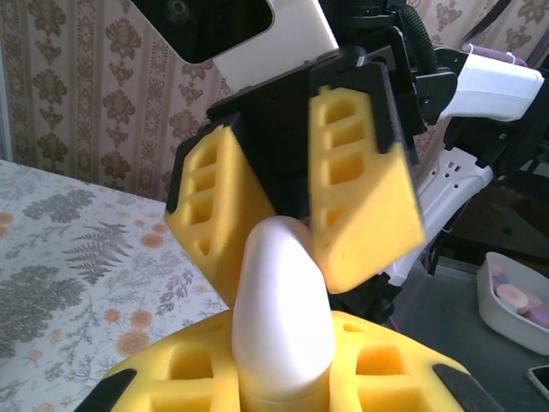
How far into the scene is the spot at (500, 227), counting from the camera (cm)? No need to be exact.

Its depth is about 123 cm.

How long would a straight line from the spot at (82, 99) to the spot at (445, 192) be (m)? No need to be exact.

They're about 0.70 m apart.

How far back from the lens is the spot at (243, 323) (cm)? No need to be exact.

Approximately 7 cm.

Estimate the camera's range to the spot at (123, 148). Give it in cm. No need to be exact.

The spot at (123, 148) sits about 74 cm away.

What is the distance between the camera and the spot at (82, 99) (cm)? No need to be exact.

I'd estimate 69 cm.

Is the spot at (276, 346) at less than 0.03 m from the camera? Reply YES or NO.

NO

